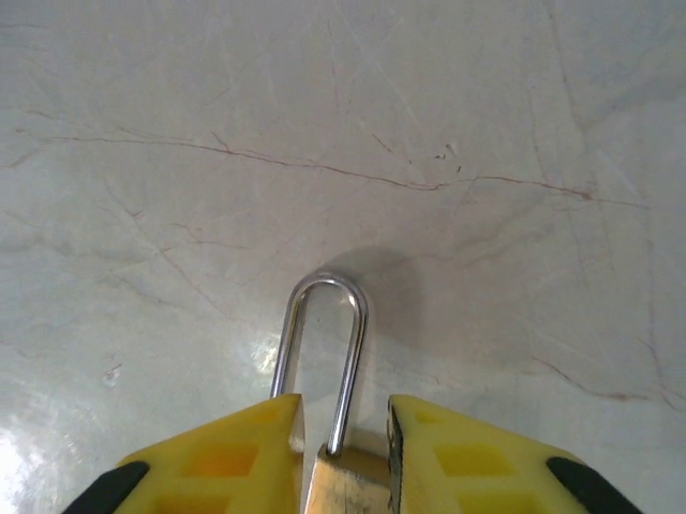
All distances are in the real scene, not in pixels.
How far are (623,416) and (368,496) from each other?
0.072 m

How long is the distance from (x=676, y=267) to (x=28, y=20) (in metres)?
0.195

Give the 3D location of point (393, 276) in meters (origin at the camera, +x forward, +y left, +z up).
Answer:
(0.118, -0.016, -0.005)

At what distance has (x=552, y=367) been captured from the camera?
11.2 centimetres

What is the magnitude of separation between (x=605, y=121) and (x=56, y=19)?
15.7 centimetres

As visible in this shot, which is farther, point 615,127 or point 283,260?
point 283,260

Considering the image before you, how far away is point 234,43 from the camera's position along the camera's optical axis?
0.380ft

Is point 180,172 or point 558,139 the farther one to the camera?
point 180,172

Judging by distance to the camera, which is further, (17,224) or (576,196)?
(17,224)

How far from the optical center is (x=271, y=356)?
5.20 inches

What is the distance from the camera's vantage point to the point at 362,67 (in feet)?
0.359

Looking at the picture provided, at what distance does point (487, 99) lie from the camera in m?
0.104

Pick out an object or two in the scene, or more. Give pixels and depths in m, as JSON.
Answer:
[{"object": "padlock", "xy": [348, 484], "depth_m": 0.120}]

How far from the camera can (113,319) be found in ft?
0.472

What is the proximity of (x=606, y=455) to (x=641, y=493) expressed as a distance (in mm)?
14

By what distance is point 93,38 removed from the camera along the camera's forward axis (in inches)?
4.94

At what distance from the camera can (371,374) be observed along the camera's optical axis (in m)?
0.125

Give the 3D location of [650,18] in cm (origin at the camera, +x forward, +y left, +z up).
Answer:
(9.3, -7.0, 5.3)
